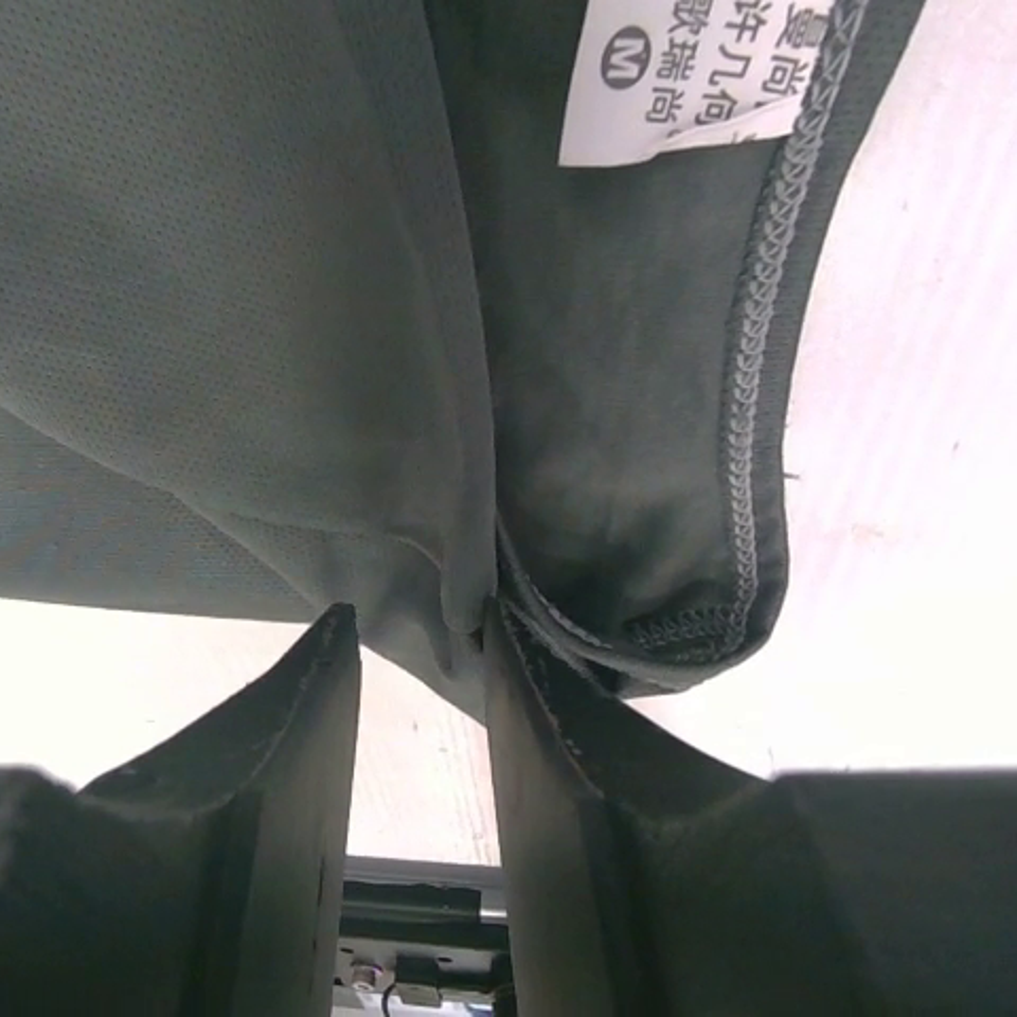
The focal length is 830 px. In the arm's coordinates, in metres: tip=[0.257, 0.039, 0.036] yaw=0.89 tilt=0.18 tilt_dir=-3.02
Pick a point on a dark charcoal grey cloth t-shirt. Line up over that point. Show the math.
Dark charcoal grey cloth t-shirt: at (166, 306)
Where the gripper would land: (419, 613)
Error right in the picture ≈ -0.036 m
Error up in the picture ≈ 0.057 m
Picture right, in the arm's axes = (cos(yaw), sin(yaw)) = (cos(0.89), sin(0.89)) = (0.629, 0.777)
Picture up, in the arm's axes = (-sin(yaw), cos(yaw)) = (-0.777, 0.629)
Move = error right × picture right + error up × picture up = -0.036 × (0.629, 0.777) + 0.057 × (-0.777, 0.629) = (-0.067, 0.008) m
Target = tip + move = (0.257, 0.039) + (-0.067, 0.008) = (0.190, 0.047) m
Length of the move = √((-0.067)² + 0.008²) = 0.067 m
Lined up before the move (within 0.02 m)? 0.067 ≥ 0.02, so no
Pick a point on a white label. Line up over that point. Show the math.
White label: at (674, 75)
Where the gripper would land: (419, 613)
Error right in the picture ≈ 0.029 m
Error up in the picture ≈ 0.089 m
Picture right, in the arm's axes = (cos(yaw), sin(yaw)) = (cos(0.89), sin(0.89)) = (0.629, 0.777)
Picture up, in the arm's axes = (-sin(yaw), cos(yaw)) = (-0.777, 0.629)
Move = error right × picture right + error up × picture up = 0.029 × (0.629, 0.777) + 0.089 × (-0.777, 0.629) = (-0.051, 0.079) m
Target = tip + move = (0.257, 0.039) + (-0.051, 0.079) = (0.206, 0.118) m
Length of the move = √((-0.051)² + 0.079²) = 0.094 m
Lined up before the move (within 0.02 m)? 0.094 ≥ 0.02, so no
